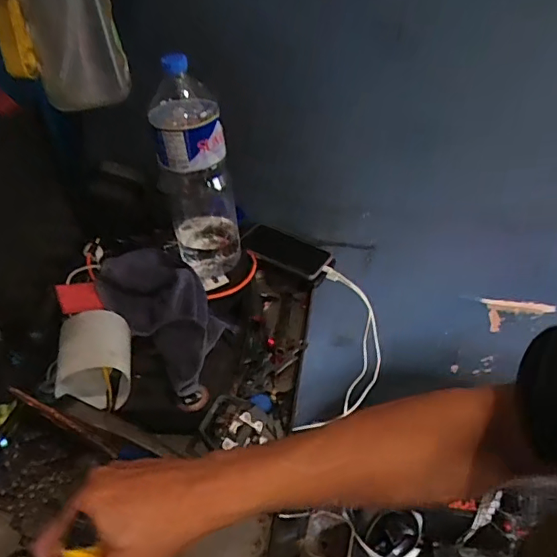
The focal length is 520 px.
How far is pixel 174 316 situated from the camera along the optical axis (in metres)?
0.646

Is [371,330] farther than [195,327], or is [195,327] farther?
[371,330]

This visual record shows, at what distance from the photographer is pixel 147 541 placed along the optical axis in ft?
1.156

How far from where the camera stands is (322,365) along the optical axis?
1.143 metres

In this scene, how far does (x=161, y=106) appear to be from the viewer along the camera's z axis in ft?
2.158

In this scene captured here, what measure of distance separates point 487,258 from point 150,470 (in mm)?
748

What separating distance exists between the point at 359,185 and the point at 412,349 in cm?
41.6

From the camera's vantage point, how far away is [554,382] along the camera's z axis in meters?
0.337

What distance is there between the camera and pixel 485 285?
3.169 feet

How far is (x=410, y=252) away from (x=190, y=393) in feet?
1.679

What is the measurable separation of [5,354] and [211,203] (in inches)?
13.56

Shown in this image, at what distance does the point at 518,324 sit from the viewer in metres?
0.991

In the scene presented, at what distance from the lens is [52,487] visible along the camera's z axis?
575 mm

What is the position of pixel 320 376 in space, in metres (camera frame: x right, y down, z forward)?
(0.095, 0.221, 1.163)

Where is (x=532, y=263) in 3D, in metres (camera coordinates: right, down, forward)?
(0.455, -0.027, 0.922)

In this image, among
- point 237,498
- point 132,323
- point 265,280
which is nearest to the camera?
point 237,498

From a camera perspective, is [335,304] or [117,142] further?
[335,304]

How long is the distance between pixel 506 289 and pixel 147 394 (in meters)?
0.686

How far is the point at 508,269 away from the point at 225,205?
21.10 inches

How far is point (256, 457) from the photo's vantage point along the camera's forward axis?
39.2 cm

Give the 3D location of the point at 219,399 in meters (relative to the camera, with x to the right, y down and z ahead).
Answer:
(-0.069, 0.141, 0.603)

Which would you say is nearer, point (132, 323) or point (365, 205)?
point (132, 323)

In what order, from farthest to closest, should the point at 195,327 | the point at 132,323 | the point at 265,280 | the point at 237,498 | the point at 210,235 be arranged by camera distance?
the point at 265,280, the point at 210,235, the point at 132,323, the point at 195,327, the point at 237,498
